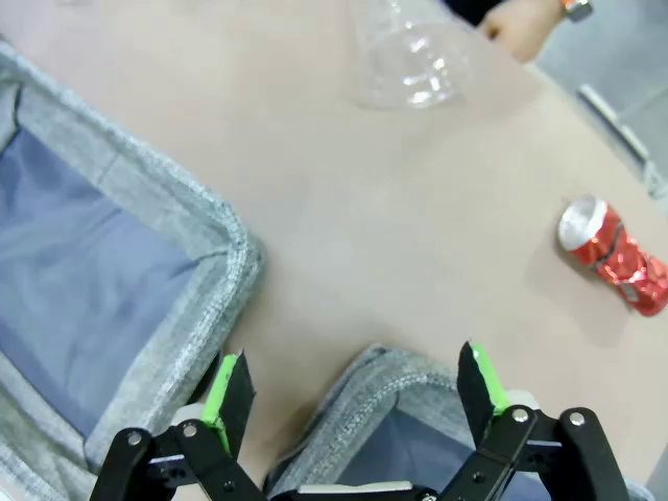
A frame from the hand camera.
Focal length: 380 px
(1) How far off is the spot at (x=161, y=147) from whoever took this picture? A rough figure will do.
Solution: 25 centimetres
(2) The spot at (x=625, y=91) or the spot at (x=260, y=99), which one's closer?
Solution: the spot at (x=260, y=99)
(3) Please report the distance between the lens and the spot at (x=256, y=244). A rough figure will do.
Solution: 25 centimetres
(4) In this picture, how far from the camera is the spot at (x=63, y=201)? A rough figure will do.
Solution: 23 centimetres
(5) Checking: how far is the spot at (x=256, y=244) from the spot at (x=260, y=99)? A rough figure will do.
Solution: 11 centimetres
